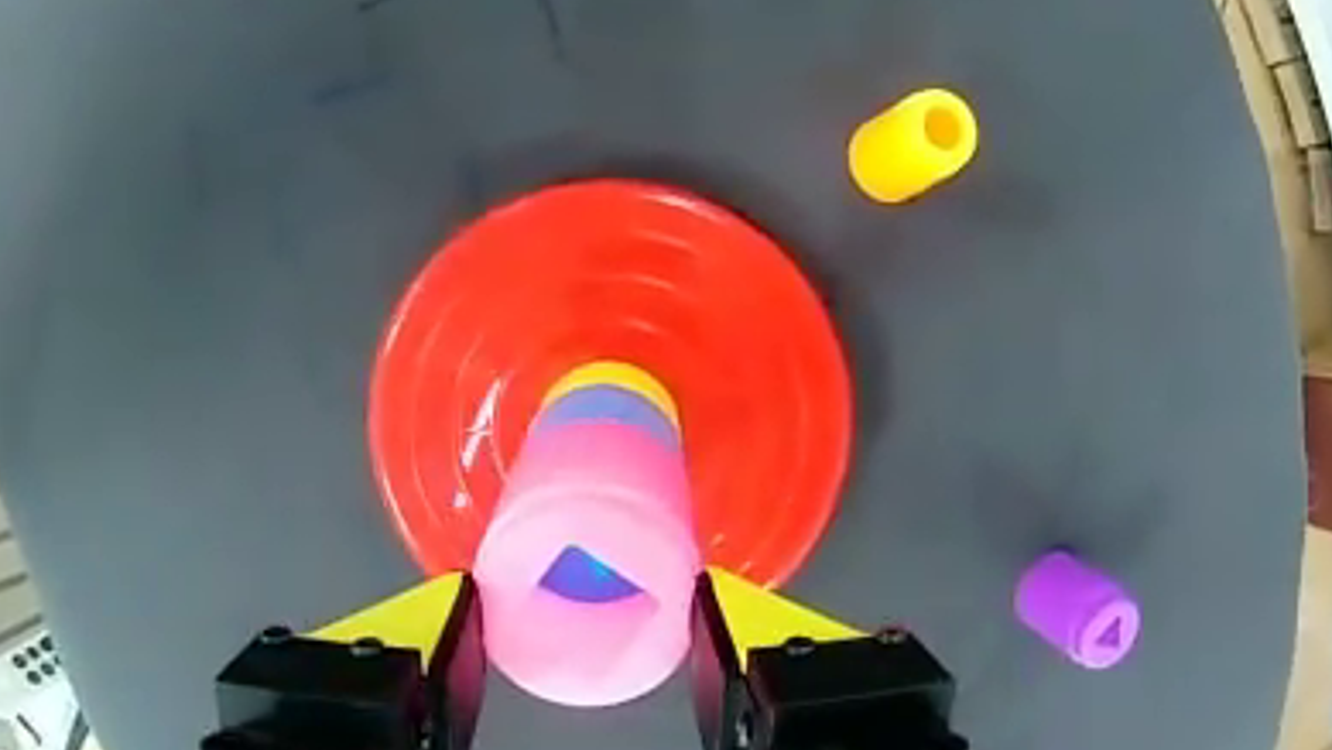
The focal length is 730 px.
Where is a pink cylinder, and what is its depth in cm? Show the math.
Position in the image: (594, 494)
Opposite edges: (477, 557), (700, 569)
Size in pixels = √((700 - 477)² + (569 - 557)²) = 223 px
Physical size ≈ 3.6 cm
Depth = focal length × physical size / size in pixels = 730 × 3.6 / 223 = 11.8 cm
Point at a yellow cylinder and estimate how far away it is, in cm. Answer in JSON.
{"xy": [912, 145], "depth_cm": 20.9}
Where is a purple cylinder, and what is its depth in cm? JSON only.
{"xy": [1073, 601], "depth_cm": 22.4}
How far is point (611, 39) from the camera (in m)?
0.254
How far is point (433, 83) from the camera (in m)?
0.258
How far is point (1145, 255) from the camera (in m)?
0.245
